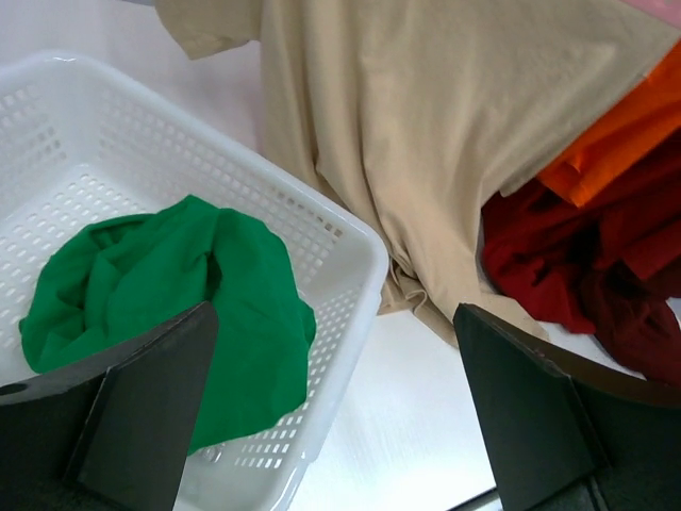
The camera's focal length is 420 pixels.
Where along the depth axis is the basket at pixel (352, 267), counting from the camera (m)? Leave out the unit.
0.385
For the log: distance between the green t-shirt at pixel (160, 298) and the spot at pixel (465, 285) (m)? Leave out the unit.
0.340
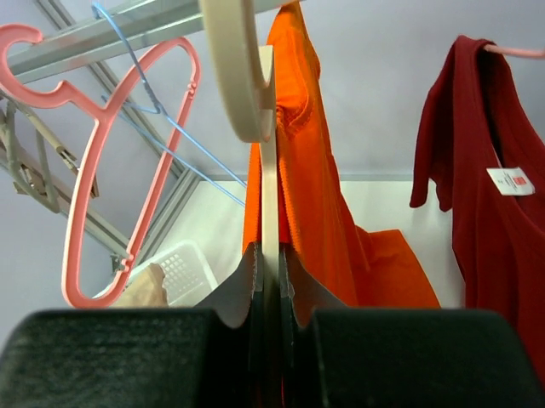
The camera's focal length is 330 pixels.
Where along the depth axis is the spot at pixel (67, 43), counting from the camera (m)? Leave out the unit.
0.301
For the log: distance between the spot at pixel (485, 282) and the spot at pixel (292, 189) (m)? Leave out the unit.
0.252
